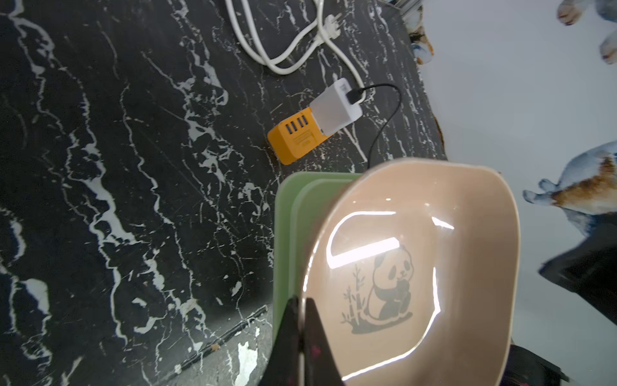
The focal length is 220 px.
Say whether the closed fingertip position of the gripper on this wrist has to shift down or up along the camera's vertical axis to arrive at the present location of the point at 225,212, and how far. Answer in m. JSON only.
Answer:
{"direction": "up", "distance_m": 0.025}

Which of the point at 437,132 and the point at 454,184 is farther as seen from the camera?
the point at 437,132

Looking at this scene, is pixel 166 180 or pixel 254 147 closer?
pixel 166 180

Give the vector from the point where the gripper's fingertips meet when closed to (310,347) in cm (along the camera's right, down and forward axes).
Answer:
(0.3, -0.4, -2.8)

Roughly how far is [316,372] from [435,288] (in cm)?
14.4

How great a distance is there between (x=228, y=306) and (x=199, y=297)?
0.031m

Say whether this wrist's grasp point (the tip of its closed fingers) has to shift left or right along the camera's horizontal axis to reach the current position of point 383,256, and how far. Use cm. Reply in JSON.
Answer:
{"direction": "right", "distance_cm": 5.6}

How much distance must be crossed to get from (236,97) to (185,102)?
61 millimetres

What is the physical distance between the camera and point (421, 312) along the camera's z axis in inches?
6.35

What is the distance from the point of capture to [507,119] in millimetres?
515

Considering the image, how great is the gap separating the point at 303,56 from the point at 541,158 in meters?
0.578

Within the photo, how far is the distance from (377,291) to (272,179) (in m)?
0.179

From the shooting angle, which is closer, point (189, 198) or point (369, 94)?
point (189, 198)

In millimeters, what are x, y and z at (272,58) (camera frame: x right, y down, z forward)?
(-42, -176, 313)

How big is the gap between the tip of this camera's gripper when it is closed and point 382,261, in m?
0.075

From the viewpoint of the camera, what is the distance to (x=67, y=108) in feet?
0.596

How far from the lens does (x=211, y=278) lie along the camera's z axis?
0.224 m

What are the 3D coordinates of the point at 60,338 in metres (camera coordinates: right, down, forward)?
(-0.180, 0.105, 0.160)

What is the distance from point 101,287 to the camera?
17.7 centimetres

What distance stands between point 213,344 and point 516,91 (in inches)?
28.92

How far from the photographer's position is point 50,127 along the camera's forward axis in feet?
0.571

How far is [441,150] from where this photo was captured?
58.7cm

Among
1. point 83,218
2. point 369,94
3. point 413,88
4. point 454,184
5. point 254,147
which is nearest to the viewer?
point 454,184

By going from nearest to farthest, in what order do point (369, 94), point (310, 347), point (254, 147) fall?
point (310, 347) < point (254, 147) < point (369, 94)

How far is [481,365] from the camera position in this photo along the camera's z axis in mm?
145

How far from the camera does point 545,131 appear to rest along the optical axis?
47.4cm

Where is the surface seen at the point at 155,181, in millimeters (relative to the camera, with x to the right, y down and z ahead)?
(-141, -6, 209)
